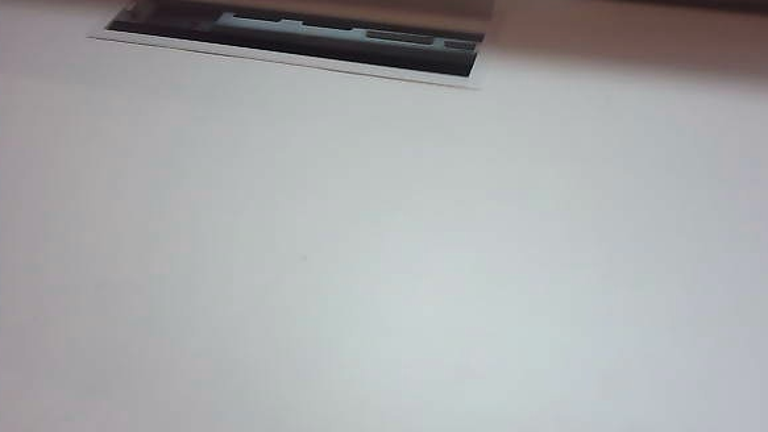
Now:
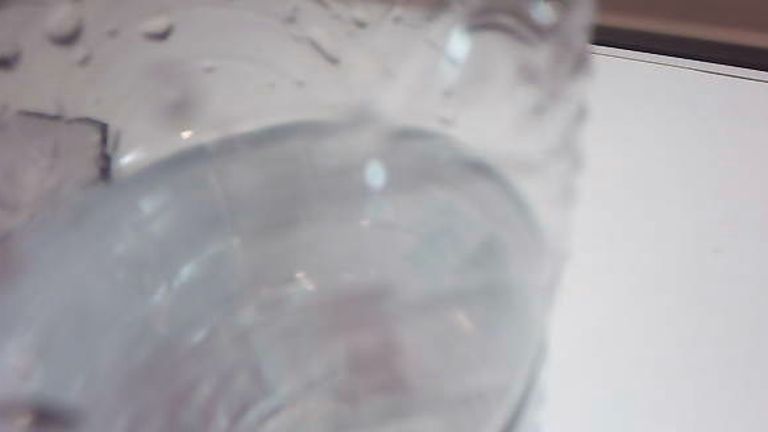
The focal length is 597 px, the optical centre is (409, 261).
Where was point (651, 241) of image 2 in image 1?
[272, 268]
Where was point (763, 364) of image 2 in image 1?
[319, 349]
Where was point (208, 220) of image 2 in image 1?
out of view
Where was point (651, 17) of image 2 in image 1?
[305, 5]
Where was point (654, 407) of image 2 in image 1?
[257, 396]
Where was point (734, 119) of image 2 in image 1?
[345, 131]
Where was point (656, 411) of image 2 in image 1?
[258, 398]
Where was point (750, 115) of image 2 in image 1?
[356, 124]
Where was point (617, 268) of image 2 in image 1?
[249, 296]
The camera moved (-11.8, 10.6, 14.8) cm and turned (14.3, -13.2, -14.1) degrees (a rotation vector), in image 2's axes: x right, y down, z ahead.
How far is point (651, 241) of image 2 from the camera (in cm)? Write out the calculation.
Match in image 1: (272, 268)
Lens distortion: small
Corrected for the turn = (272, 268) rotated by (-14.3, 13.2, 14.1) degrees = (393, 400)
Disparity in x = 393 − 651 = -258 px
Pixels from centre = 393 − 409 = -16 px
Depth = (focal length × move right − pixels from centre × move ahead) / disparity = (597 × (-11.8) − (-16) × 14.8) / (-258) = (-7044.6 − (-236.8)) / (-258) = -6807.8 / (-258) = 26.4 cm
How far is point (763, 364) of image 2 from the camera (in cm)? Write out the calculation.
Match in image 1: (319, 349)
Lens distortion: small
Corrected for the turn = (319, 349) rotated by (-14.3, 13.2, 14.1) degrees = (416, 498)
Disparity in x = 416 − 763 = -347 px
Pixels from centre = 416 − 409 = 7 px
Depth = (focal length × move right − pixels from centre × move ahead) / disparity = (597 × (-11.8) − 7 × 14.8) / (-347) = (-7044.6 − 103.6) / (-347) = -7148.2 / (-347) = 20.6 cm
